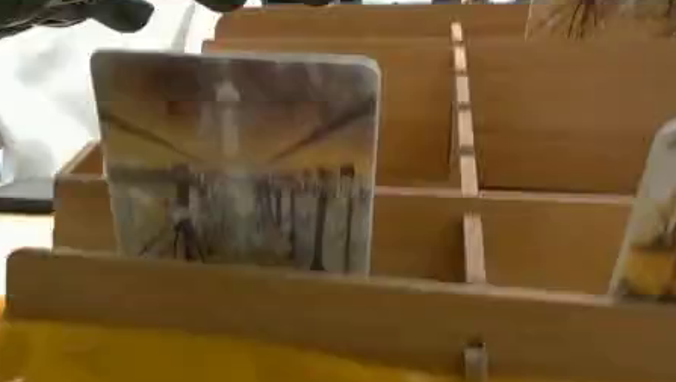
### Which is at less depth: the spot at (616, 92) or the spot at (247, 44)?
spot at (616, 92)

### depth of the spot at (378, 46)
(in inches) Roughly is fine. Leave out the unit.
9

### Along the viewing direction, how far away is the spot at (605, 95) (inches)? Roughly is fine. Leave out the unit.
9

### Compute the depth of the spot at (483, 92) in camera coordinates. (in inches) Roughly is fine. Leave out the unit.
9

